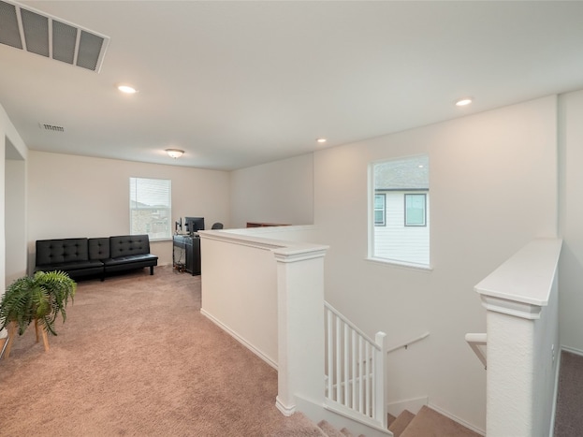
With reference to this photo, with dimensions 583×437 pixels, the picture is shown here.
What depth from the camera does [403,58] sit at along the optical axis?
194 centimetres

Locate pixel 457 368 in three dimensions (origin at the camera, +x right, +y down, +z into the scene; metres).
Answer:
(2.01, 1.81, 3.14)

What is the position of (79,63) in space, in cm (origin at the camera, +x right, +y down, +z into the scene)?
(-160, -117, 195)

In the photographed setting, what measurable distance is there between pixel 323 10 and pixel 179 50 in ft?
3.39

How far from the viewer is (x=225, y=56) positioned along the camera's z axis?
190 cm

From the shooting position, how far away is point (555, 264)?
1509mm

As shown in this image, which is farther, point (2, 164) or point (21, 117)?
point (21, 117)

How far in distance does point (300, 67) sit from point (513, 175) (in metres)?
2.57

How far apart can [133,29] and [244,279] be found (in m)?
2.11

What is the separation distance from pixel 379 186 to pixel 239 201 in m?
4.15

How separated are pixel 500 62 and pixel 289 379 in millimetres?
2824

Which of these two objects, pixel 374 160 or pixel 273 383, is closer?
pixel 273 383

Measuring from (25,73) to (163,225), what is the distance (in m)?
4.61

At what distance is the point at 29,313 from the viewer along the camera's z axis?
2.27m

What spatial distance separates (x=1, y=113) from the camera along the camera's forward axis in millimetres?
2757

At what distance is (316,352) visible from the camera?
1.90 metres

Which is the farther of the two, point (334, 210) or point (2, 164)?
point (334, 210)

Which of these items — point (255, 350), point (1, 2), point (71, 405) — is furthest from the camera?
point (255, 350)

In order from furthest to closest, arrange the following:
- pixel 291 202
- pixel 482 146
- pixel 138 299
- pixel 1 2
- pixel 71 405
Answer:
pixel 291 202 > pixel 138 299 > pixel 482 146 > pixel 71 405 > pixel 1 2

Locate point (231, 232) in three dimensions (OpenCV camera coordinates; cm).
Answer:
(-79, 19, 343)

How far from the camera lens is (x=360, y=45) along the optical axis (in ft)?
5.83

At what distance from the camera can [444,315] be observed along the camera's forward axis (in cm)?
329

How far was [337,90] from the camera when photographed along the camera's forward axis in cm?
246
